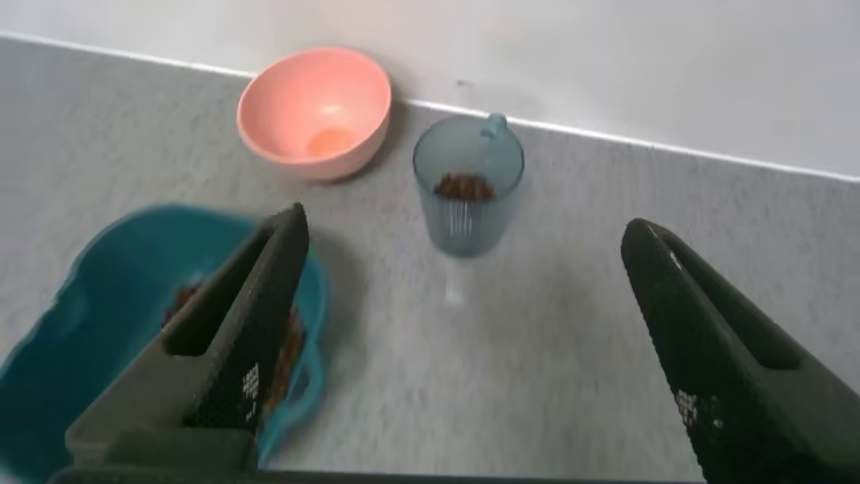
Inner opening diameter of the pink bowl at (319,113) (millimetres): 139
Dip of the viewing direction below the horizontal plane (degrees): 62
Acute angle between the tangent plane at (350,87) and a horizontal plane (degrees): 60
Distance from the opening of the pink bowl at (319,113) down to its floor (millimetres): 68
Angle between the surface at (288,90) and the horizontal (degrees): 63
